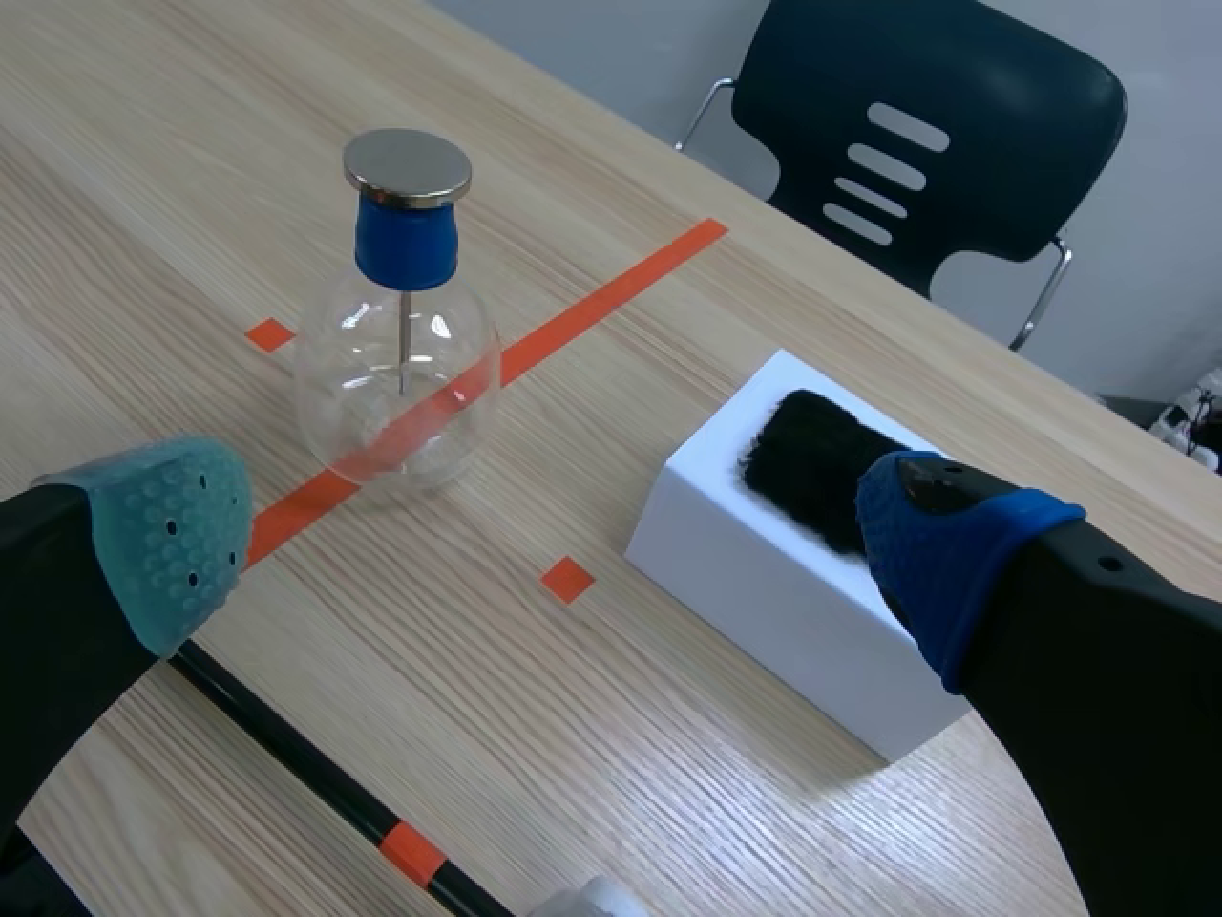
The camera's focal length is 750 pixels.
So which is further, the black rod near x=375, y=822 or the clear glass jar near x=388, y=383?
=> That's the clear glass jar.
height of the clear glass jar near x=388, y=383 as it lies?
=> It's 10.4 cm tall.
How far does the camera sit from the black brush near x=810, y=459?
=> Roughly 32.7 cm from the viewpoint.
